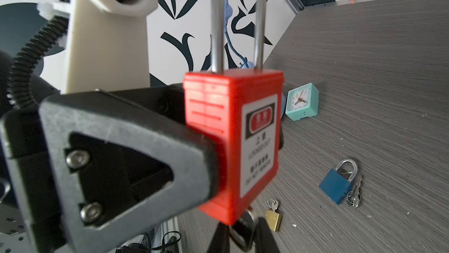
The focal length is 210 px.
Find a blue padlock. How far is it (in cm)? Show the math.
Location: (335, 186)
Opposite edges: (328, 195), (355, 162)
Size in the image = √((355 - 328)² + (195 - 162)²) = 43 px
True size ≈ 6.4 cm
Distance from the camera = focal length · true size / size in the image = 210 · 6.4 / 43 = 31.3 cm
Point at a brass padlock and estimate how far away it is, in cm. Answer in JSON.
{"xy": [271, 213], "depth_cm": 37.0}
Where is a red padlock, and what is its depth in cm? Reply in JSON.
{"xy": [232, 98], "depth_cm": 6.0}
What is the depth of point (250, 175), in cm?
7.4
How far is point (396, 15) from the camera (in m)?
0.399
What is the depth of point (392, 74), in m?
0.347
